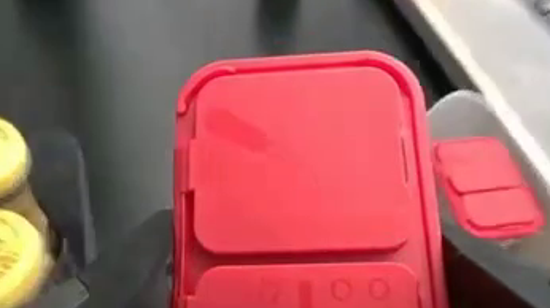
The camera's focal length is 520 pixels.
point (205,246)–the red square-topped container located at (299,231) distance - 1.6 centimetres
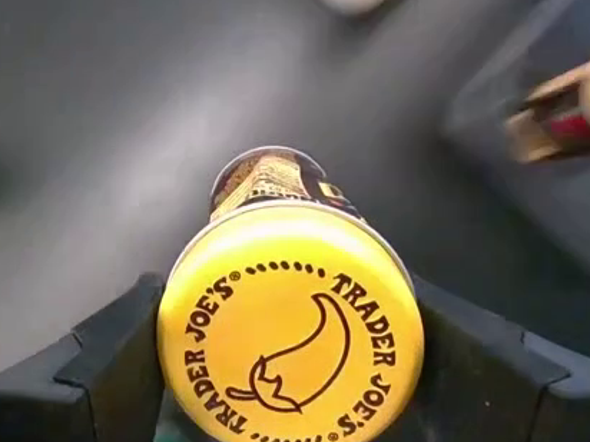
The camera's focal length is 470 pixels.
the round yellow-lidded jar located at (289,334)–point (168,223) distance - 23.8 centimetres
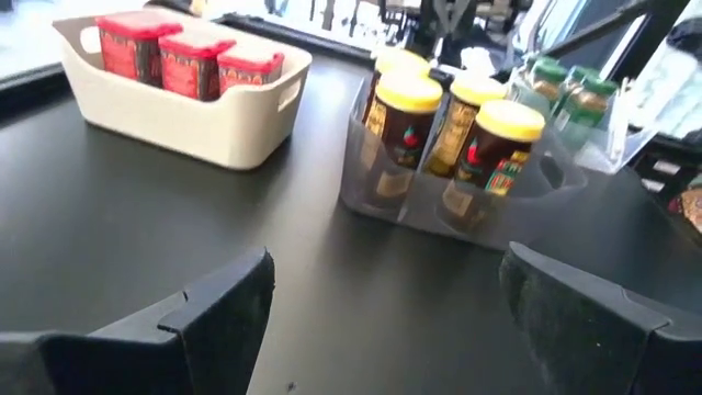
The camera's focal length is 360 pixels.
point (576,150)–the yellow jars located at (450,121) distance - 31.3 centimetres
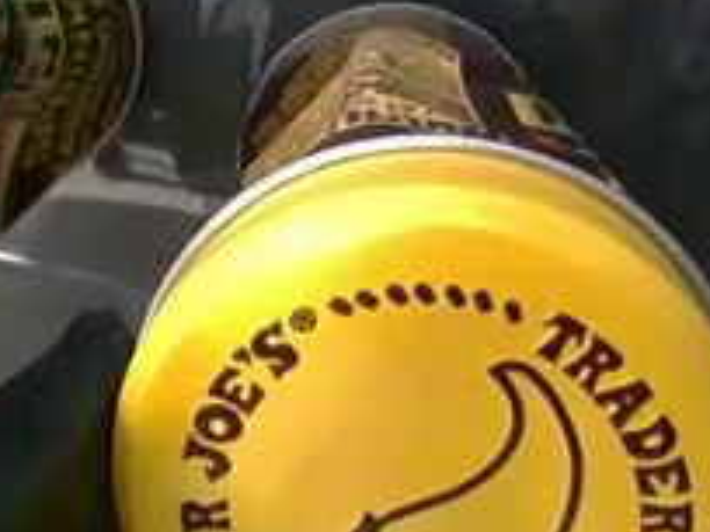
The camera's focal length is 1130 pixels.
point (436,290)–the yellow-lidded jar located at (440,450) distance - 1.2 centimetres
